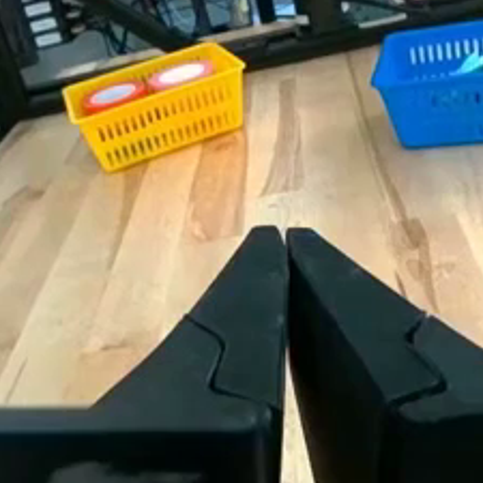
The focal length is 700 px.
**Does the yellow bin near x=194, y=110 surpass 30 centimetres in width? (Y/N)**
N

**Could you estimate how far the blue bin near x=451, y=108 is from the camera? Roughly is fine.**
47 centimetres

